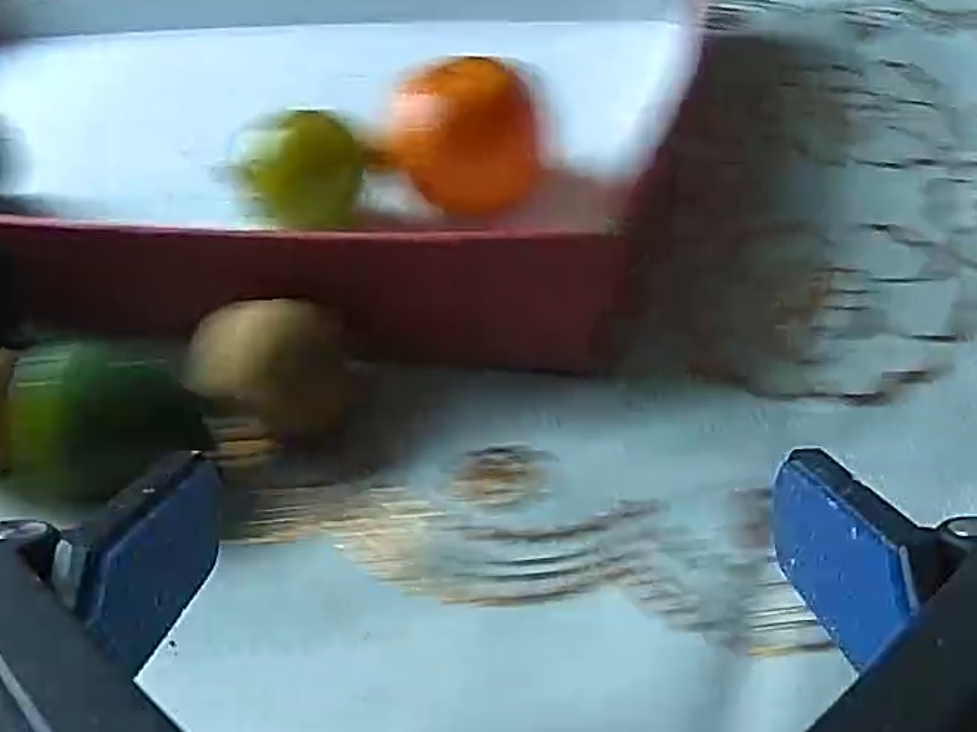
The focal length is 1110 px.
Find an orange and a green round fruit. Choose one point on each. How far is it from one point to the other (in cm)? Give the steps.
Orange: pixel (463, 125), depth ~ 26.6 cm
Green round fruit: pixel (95, 419), depth ~ 19.4 cm
Difference in the image plane ~ 8.9 cm
Depth difference = 26.6 - 19.4 = 7.2 cm
Total distance = sqrt(difference in the image plane**2 + depth difference**2) = sqrt(8.9**2 + 7.2**2) = 11.4 cm
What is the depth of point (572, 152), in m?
0.305
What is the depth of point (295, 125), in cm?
27.0
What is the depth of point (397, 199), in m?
0.289
